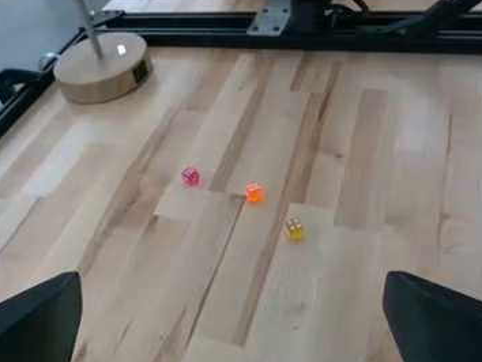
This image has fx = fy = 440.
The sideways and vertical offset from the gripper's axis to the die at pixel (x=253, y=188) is 2 inches right and 3 inches down.
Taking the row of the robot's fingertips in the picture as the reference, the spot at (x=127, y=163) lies above it.
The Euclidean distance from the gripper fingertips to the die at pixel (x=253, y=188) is 13 inches.
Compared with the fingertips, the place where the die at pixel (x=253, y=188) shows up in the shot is higher.
